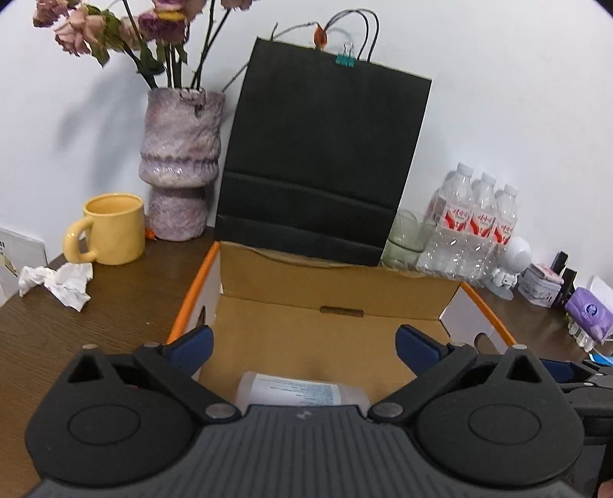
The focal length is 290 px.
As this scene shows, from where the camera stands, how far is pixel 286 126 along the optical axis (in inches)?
13.94

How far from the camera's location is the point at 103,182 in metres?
0.49

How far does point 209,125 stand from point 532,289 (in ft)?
2.45

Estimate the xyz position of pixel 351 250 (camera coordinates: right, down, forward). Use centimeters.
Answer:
(6.9, -0.9, 42.4)

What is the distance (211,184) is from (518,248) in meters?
0.62

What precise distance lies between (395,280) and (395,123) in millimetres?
211

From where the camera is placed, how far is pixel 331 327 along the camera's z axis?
13.03 inches

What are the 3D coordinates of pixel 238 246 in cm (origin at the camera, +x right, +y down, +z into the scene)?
(-7.3, -1.2, 31.0)

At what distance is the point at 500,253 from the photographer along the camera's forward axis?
499 millimetres

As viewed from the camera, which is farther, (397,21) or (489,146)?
(489,146)

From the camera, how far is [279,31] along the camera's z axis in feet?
1.22

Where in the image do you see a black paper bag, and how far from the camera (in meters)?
(322, 161), 0.374 meters

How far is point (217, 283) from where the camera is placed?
30.8 cm

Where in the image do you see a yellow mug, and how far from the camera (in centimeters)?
[113, 227], 31.1 centimeters

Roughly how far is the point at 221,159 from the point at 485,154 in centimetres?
49.8

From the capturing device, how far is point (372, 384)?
26.3cm

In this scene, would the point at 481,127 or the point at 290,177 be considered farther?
the point at 481,127

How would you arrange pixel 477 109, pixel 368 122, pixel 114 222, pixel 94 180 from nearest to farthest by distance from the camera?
pixel 114 222 → pixel 368 122 → pixel 477 109 → pixel 94 180

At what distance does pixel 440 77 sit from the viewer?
1.308ft
